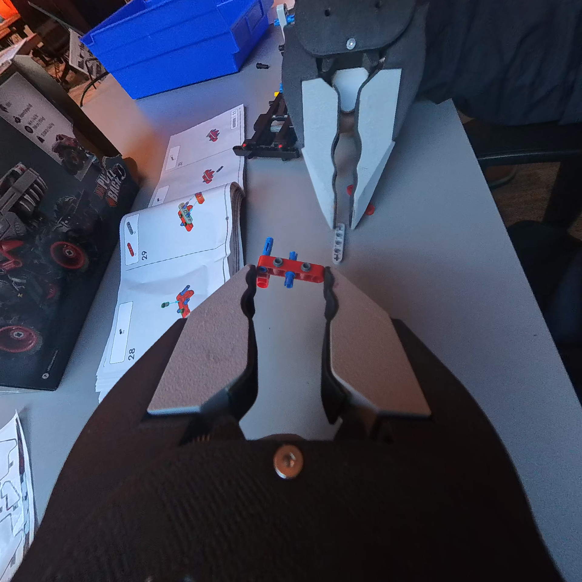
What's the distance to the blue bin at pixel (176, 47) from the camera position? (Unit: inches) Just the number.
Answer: 16.1
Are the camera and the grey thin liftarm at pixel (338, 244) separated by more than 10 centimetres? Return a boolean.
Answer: True
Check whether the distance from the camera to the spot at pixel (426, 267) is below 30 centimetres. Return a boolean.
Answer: True
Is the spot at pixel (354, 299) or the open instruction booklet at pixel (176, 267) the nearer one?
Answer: spot at pixel (354, 299)
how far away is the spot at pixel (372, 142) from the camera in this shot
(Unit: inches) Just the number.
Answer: 6.7
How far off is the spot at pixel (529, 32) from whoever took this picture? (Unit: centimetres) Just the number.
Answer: 19.9
